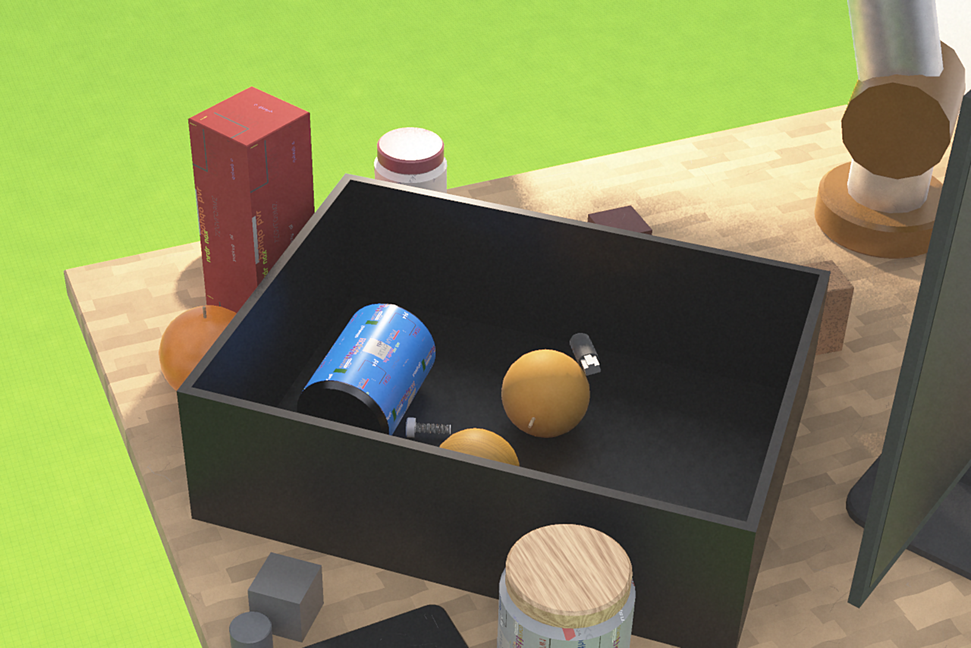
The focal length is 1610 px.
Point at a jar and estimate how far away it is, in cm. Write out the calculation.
Pixel: (566, 591)
Edge pixels: (499, 586), (634, 586)
Size in the image = 634 - 499 = 135 px
True size ≈ 8.4 cm
Depth = focal length × true size / size in the image = 1610 × 8.4 / 135 = 100.2 cm
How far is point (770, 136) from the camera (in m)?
1.628
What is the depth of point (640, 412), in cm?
127.5
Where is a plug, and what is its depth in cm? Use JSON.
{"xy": [585, 353], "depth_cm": 123.0}
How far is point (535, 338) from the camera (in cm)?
134.8
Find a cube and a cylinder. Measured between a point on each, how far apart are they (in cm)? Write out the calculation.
Cube: at (287, 595), depth ≈ 106.4 cm
Cylinder: at (251, 630), depth ≈ 105.8 cm
Gap in the image plane ≈ 3.2 cm
Depth gap = 106.4 - 105.8 = 0.6 cm
Straight-line distance = √(gap in the image plane² + depth gap²) = √(3.2² + 0.6²) = 3.3 cm
